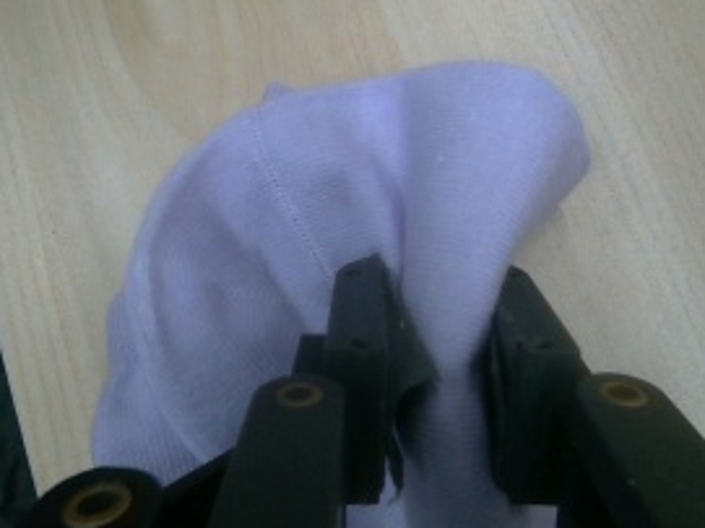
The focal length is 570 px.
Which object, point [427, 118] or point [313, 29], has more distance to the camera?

Point [313, 29]

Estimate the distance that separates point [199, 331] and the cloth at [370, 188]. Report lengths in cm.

Approximately 3.5cm

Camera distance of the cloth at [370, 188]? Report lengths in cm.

Approximately 8.9cm

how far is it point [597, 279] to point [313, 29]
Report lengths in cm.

Approximately 8.2cm

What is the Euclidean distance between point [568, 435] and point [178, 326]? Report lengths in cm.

Approximately 5.8cm

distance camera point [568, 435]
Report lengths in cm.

Approximately 6.8cm

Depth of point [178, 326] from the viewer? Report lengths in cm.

Approximately 8.8cm

